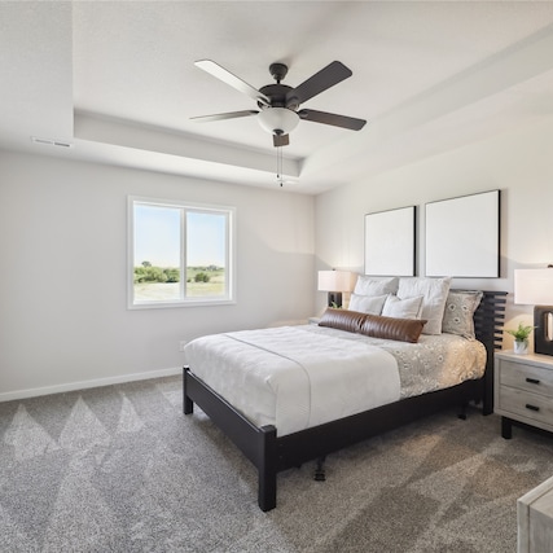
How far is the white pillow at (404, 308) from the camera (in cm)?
342.7
